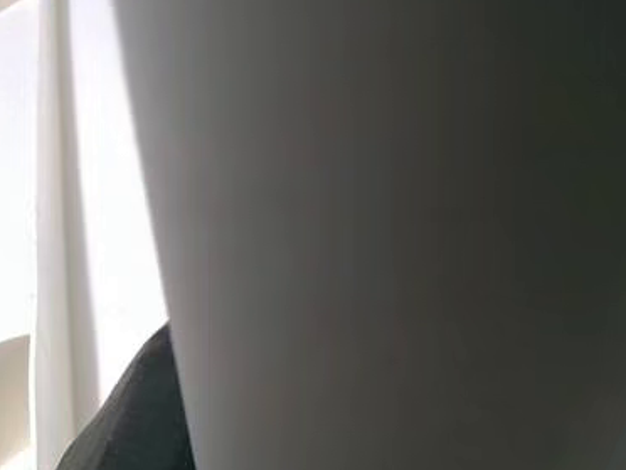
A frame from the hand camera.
1. Range to the point at (505, 317)? Measure in inches.
The camera is 1.9 inches from the point at (505, 317).
2. How far is the point at (569, 83) from me, looking through this camera? Measure in inches.
1.6 inches or so.
3. 4 inches — is the point at (610, 278) closer than that to the camera?
Yes.
4. Estimate the camera's range to the point at (387, 105). Measure in inches.
Depth: 1.7 inches.
5. Let me know the depth of the point at (396, 208). Measure in inches.
About 1.8 inches from the camera.
